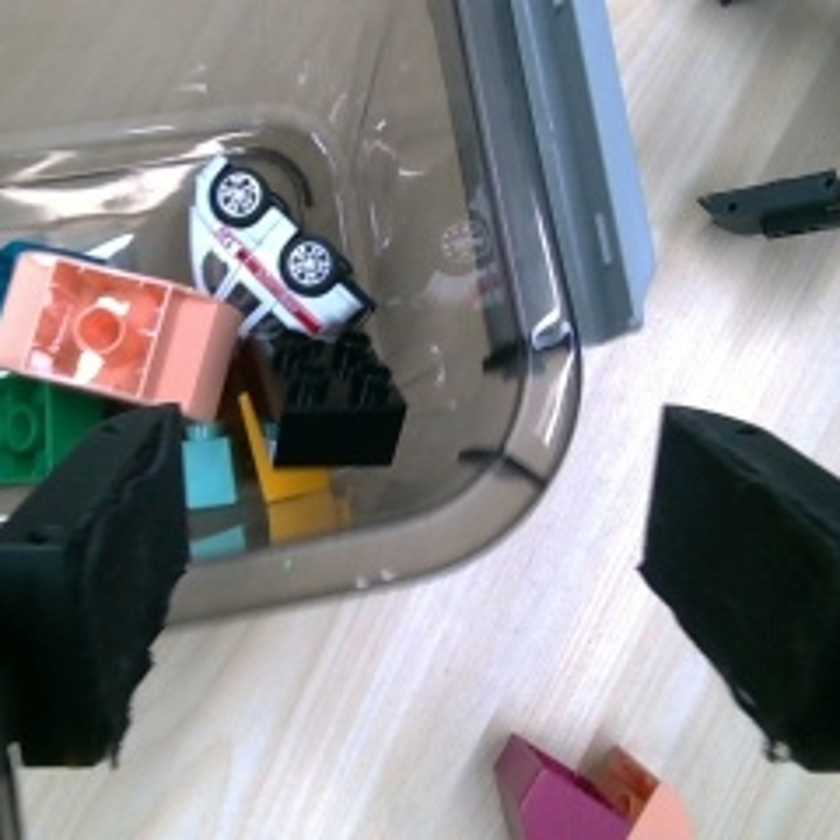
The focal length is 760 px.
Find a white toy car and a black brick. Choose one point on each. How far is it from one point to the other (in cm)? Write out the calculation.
White toy car: pixel (271, 267), depth ≈ 21.4 cm
Black brick: pixel (334, 397), depth ≈ 18.9 cm
Gap across the image ≈ 4.2 cm
Depth gap = 21.4 - 18.9 = 2.5 cm
Straight-line distance = sqrt(gap across the image^2 + depth gap^2) = sqrt(4.2^2 + 2.5^2) = 4.9 cm
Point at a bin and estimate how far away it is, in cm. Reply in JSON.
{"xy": [138, 89], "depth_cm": 26.1}
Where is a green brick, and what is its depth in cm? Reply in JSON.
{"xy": [19, 428], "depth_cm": 22.6}
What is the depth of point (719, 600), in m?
0.09
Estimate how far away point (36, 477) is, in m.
0.22
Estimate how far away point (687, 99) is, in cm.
27.2
